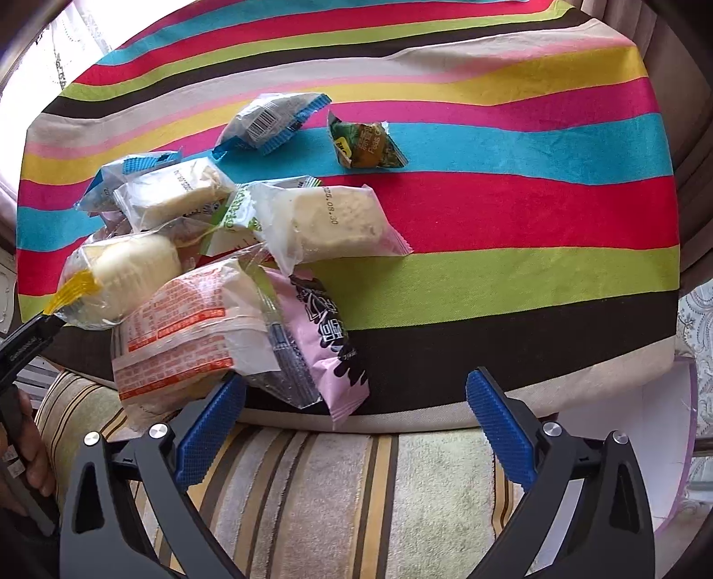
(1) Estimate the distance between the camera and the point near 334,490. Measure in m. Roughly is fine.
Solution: Approx. 0.10 m
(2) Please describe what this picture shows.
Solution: Several packaged items, apparently snacks, lie on a brightly striped cloth, with black gripper jaws bearing blue pads in the foreground.
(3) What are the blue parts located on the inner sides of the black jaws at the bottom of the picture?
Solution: Textured gripper pads
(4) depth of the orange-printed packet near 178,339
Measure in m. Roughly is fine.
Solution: Approx. 0.08 m
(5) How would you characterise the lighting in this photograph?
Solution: The scene is clearly lit, with a bright area at the upper left.
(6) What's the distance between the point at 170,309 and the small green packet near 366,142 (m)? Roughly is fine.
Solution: Approx. 0.13 m
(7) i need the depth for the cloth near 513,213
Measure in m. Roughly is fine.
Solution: Approx. 0.15 m
